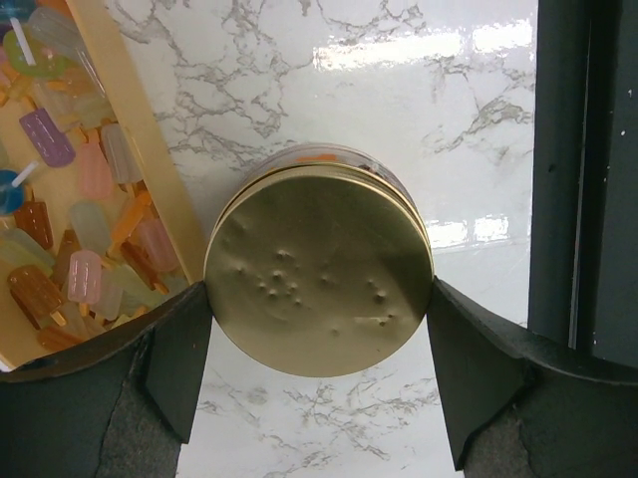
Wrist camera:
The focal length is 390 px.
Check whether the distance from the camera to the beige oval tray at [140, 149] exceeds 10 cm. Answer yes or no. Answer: yes
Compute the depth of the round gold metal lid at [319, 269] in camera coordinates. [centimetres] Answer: 13.3
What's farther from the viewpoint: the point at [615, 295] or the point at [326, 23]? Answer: point at [615, 295]
